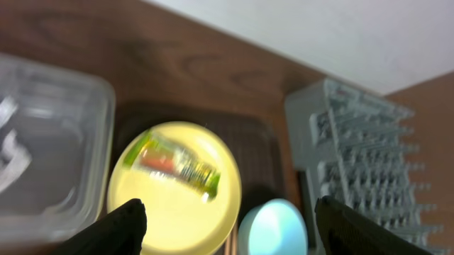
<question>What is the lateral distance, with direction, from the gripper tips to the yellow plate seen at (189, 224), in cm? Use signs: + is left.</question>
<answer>5.4</answer>
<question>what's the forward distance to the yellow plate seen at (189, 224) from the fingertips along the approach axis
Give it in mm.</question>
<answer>158</answer>
